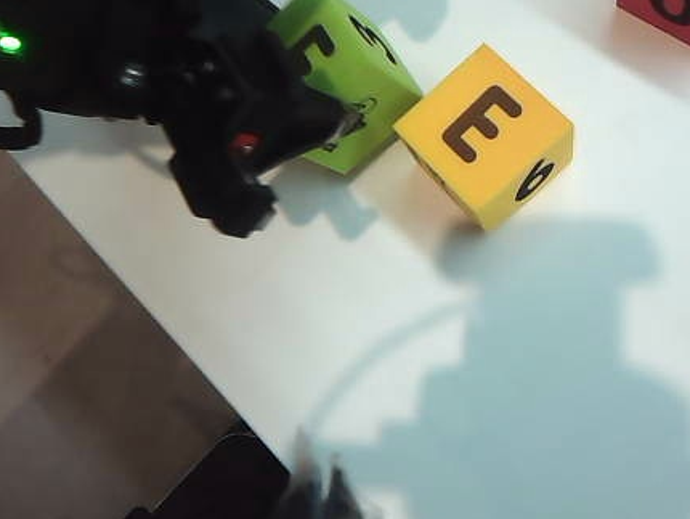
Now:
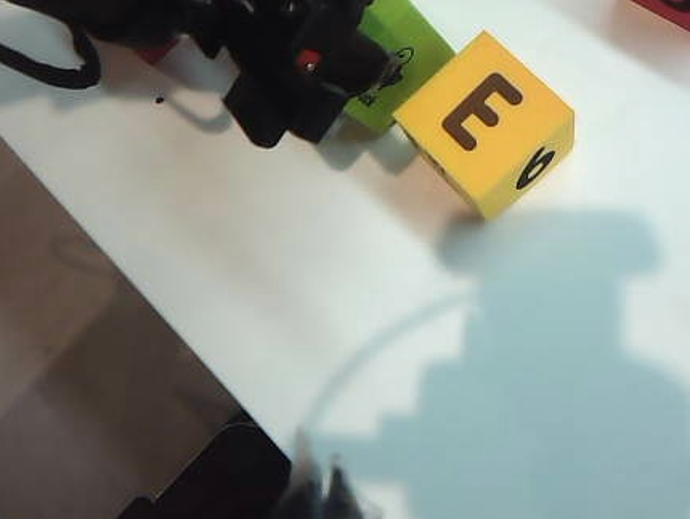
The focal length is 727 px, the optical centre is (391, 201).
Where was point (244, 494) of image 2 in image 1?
[243, 504]
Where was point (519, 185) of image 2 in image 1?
[518, 197]
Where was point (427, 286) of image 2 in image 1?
[426, 296]
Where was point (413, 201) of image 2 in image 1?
[413, 212]
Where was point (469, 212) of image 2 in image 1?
[469, 224]
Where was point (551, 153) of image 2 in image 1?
[550, 165]
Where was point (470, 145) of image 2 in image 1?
[470, 157]
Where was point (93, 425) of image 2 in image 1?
[92, 434]
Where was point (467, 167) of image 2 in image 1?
[467, 179]
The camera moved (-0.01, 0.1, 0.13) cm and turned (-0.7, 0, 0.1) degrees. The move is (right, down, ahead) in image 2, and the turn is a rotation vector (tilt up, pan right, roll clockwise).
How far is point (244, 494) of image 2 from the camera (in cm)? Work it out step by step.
Match in image 1: (243, 504)
Lens distortion: small
With the camera's turn undone = (243, 504) rotated by (0.7, 0, -0.1) degrees = (244, 494)
Parallax in x = 244 - 244 = 0 px, too small to triangulate
Depth by eye ≈ 94.6 cm
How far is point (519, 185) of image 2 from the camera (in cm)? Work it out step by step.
Match in image 1: (518, 197)
Lens distortion: small
With the camera's turn undone = (518, 197) rotated by (0.7, 0, -0.1) degrees = (518, 188)
Parallax in y = 188 - 185 = 3 px, too small to triangulate
Depth by eye ≈ 29.9 cm
